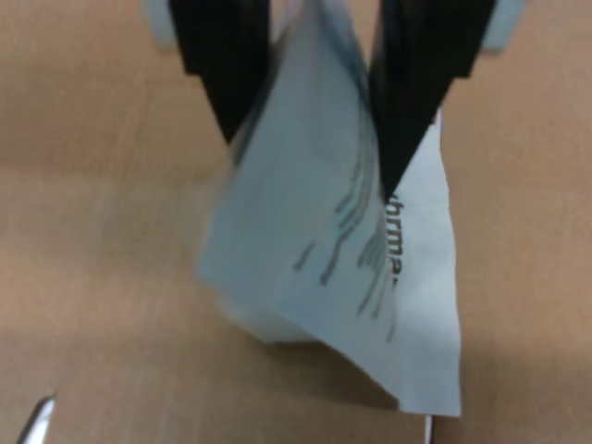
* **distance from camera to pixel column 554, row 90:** 15.3 cm.
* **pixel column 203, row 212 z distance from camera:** 13.1 cm.
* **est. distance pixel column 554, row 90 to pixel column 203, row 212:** 9.8 cm.
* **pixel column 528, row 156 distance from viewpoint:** 14.3 cm.
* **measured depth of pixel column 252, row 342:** 11.9 cm.
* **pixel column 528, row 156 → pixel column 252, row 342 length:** 8.2 cm.
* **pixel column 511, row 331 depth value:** 12.3 cm.
